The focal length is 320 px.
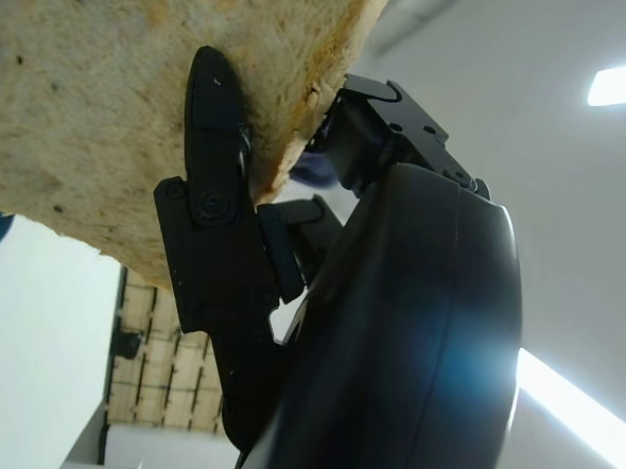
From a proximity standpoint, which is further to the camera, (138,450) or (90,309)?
(138,450)

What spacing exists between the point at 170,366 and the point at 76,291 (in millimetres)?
3133

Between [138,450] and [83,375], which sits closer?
[83,375]

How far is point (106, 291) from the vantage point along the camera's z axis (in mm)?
578

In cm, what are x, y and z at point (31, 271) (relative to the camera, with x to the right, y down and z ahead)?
(-33.2, 4.3, 35.6)

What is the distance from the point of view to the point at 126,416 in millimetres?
3201

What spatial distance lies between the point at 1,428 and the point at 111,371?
3.36 m

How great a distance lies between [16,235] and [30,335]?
0.14 metres

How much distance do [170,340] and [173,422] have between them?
95.1 centimetres

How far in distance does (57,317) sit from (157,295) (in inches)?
112.44

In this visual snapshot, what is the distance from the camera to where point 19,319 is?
1.144 feet

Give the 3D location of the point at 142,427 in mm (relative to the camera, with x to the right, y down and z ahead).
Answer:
(-1776, 2010, 3207)

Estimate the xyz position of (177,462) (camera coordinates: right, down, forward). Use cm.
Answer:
(-139.9, 235.6, 319.1)

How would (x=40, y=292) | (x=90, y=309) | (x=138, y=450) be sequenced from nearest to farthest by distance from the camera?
(x=40, y=292) → (x=90, y=309) → (x=138, y=450)

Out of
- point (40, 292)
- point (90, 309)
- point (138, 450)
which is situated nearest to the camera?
point (40, 292)

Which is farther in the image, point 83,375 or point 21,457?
point 83,375

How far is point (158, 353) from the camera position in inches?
121.82

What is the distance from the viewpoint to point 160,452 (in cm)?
317.6

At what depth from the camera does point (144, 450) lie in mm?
3154

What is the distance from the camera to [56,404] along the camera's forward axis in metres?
0.47

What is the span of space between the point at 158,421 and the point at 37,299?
3.66 metres

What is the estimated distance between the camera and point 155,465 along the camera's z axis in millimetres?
3163

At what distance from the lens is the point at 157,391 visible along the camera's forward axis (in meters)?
3.17
